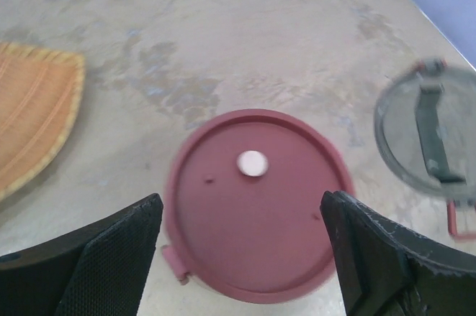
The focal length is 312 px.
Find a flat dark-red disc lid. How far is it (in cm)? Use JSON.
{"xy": [265, 244], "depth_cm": 22.8}
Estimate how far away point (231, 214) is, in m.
0.229
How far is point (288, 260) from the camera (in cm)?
22.8
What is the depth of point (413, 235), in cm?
9.4
